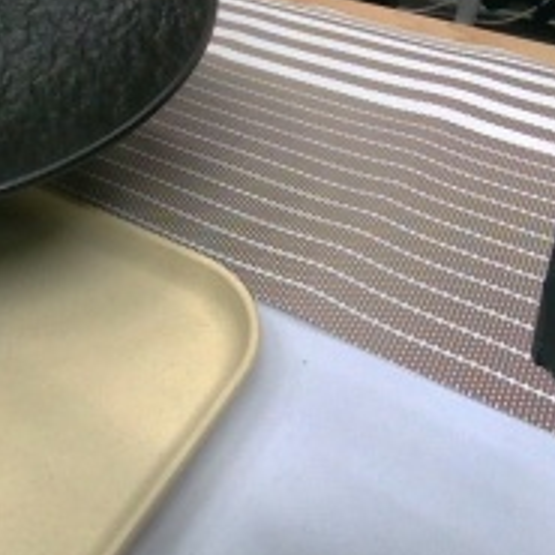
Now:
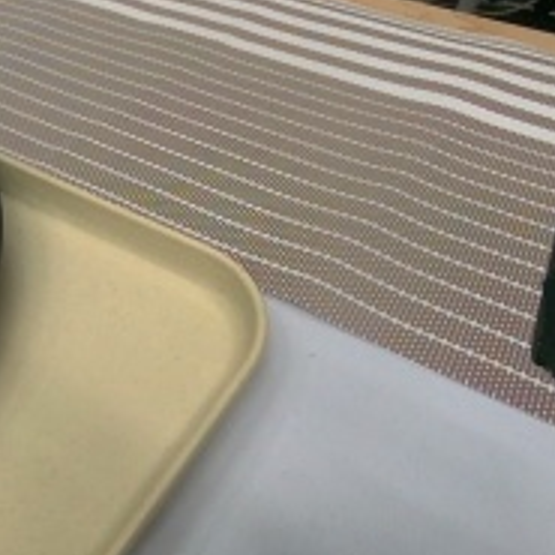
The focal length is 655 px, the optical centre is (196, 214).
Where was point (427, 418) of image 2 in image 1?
[418, 423]
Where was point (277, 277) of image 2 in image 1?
[271, 286]
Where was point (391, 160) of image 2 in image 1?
[384, 169]
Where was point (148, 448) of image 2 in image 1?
[143, 453]
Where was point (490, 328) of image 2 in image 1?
[481, 334]
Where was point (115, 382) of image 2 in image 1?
[111, 389]
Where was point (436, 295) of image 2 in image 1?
[428, 302]
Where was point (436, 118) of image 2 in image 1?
[429, 128]
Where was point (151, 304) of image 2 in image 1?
[147, 312]
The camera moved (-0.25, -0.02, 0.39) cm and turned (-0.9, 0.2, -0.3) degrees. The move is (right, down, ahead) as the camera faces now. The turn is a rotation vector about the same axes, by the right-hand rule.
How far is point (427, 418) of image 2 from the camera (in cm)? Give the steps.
Match in image 1: (418, 423)
Lens distortion: small
Without the rotation = (418, 423) rotated by (0.9, -0.2, 0.3) degrees = (413, 413)
Shift in x = 413 − 427 = -14 px
Pixels from centre = 413 − 196 = 217 px
Depth = (focal length × move right − pixels from centre × move ahead) ÷ shift = (655 × (-0.25) − 217 × 0.39) ÷ (-14) = (-163.75 − 84.63) ÷ (-14) = -248.38 ÷ (-14) = 17.7 cm
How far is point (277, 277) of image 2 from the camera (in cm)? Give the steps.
Match in image 1: (271, 286)
Lens distortion: small
Without the rotation = (271, 286) rotated by (0.9, -0.2, 0.3) degrees = (268, 276)
Shift in x = 268 − 277 = -9 px, too small to triangulate
Estimated depth ≈ 21.8 cm
